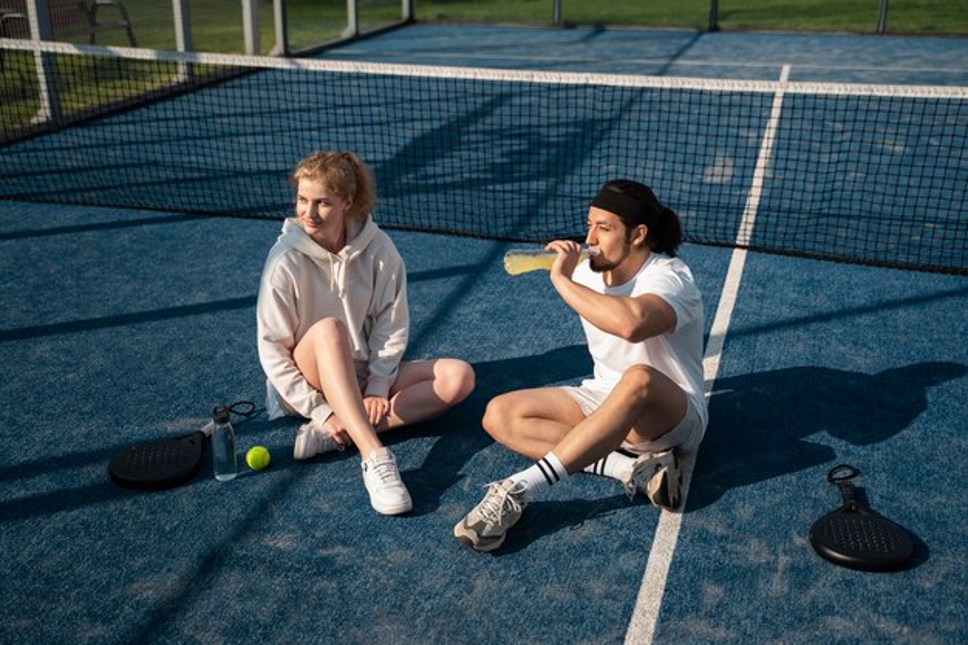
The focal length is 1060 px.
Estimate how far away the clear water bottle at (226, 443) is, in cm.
477.0
